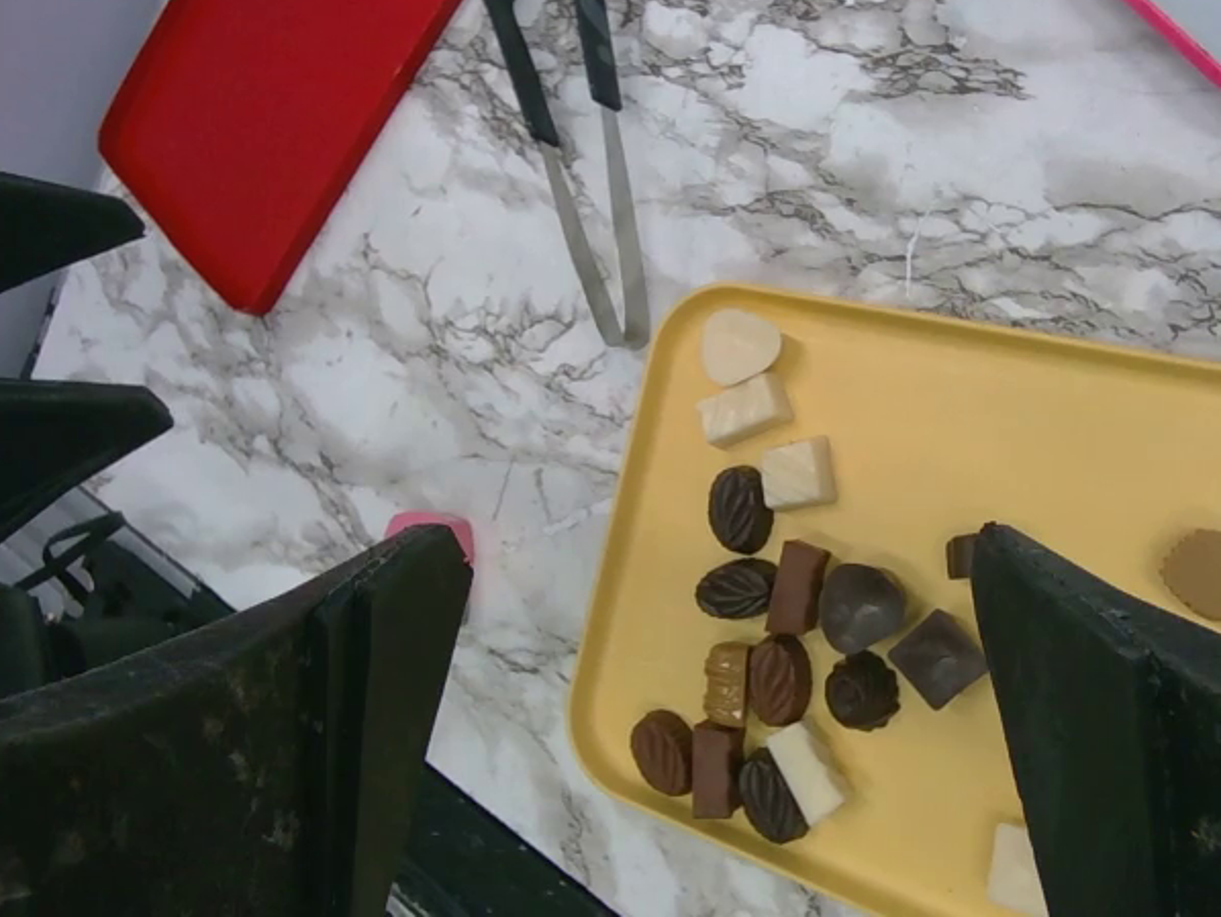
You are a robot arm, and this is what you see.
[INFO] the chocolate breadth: 33 mm
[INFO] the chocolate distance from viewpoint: 323 mm
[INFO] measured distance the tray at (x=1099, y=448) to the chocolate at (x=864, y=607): 101 mm
